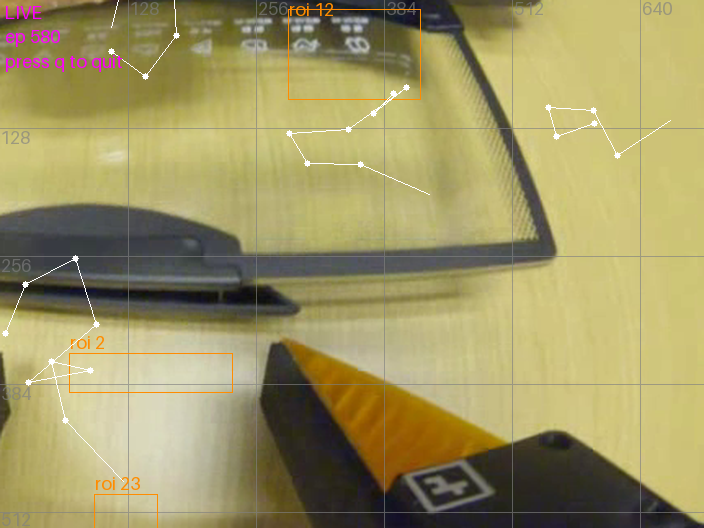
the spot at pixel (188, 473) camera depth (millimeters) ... 148
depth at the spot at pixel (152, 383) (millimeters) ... 157
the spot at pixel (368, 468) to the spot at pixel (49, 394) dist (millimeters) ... 108
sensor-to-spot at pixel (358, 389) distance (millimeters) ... 136
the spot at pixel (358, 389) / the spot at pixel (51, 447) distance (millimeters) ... 96
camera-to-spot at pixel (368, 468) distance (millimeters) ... 102
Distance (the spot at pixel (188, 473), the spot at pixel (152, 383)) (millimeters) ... 37
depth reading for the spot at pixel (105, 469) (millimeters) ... 141
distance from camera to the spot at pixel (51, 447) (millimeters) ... 139
